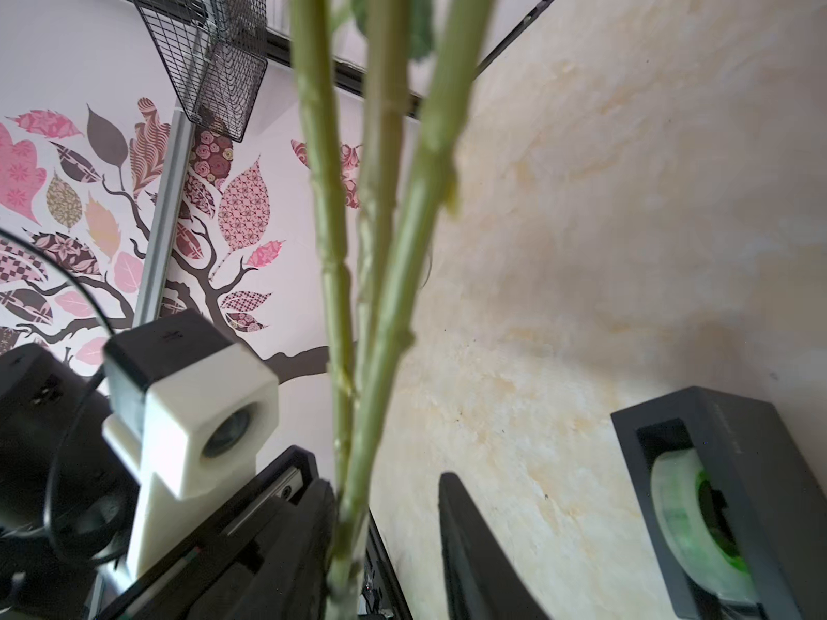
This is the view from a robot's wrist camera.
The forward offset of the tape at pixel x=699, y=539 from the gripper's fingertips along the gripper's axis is 0.7 inches.
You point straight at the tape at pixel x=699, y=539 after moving 4.7 inches right and 1.9 inches down.
